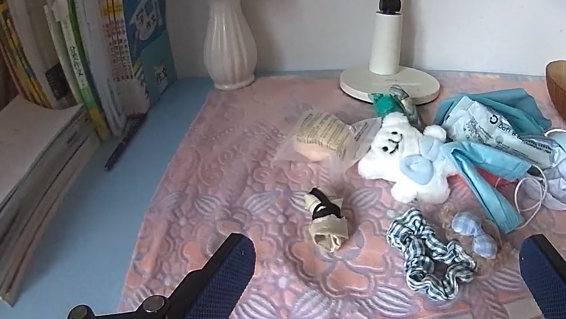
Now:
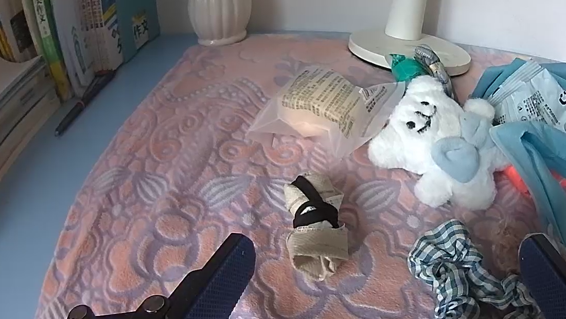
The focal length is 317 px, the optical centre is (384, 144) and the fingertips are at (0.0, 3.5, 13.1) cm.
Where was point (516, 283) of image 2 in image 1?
[455, 245]
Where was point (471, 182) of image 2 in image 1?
[428, 184]
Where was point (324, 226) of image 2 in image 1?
[332, 217]
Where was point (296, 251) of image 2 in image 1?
[315, 232]
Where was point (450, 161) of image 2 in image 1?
[413, 171]
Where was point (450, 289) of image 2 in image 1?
[412, 250]
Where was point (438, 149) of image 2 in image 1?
[403, 164]
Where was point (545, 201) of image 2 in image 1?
[476, 194]
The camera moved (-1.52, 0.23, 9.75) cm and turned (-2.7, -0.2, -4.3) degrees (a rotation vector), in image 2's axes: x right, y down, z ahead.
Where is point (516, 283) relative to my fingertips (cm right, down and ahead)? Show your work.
Match in image 1: (455, 245)
Lens distortion: too large to triangulate
Depth ≈ 13.4 cm
Right of the camera ≈ 6.4 cm
Down from the camera ≈ 6.8 cm
Offset = (right, down, depth) - fingertips = (6.4, 6.8, 13.4) - (0.0, 3.5, 13.1) = (6.4, 3.3, 0.3) cm
Between the fingers? no
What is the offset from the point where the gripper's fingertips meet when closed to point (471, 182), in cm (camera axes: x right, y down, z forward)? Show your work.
Match in image 1: (428, 184)
Lens distortion: small
With the camera's turn undone = (428, 184) rotated by (2.7, 0.2, 4.3) degrees = (426, 172)
Parallax in x = 426 - 471 = -45 px
Pixels from centre = 426 - 384 = 42 px
Depth = (focal length × move right - pixels from centre × move ahead) / parallax = (317 × (-1.52) - 42 × 9.75) / (-45) = (-481.84 - 409.5) / (-45) = -891.34 / (-45) = 19.8 cm
Right of the camera ≈ 5.6 cm
Down from the camera ≈ 2.5 cm
Offset = (right, down, depth) - fingertips = (5.6, 2.5, 19.8) - (0.0, 3.5, 13.1) = (5.6, -1.0, 6.7) cm
Between the fingers? no
